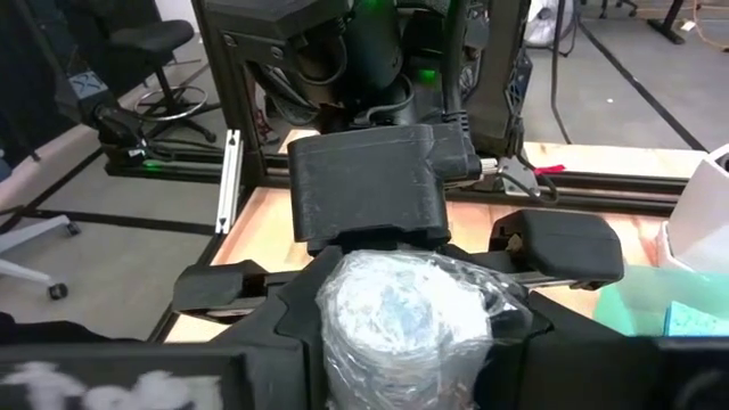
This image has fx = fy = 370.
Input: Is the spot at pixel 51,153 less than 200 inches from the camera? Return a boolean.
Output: true
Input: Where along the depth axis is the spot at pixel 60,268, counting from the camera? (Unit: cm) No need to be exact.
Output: ~160 centimeters
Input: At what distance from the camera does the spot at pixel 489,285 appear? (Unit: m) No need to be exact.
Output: ~0.08 meters
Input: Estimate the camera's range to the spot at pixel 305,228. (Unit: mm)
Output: ~110 millimeters
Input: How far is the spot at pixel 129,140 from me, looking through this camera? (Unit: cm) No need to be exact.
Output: ~61 centimeters
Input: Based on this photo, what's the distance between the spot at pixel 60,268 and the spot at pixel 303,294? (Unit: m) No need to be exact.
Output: ~2.03 meters
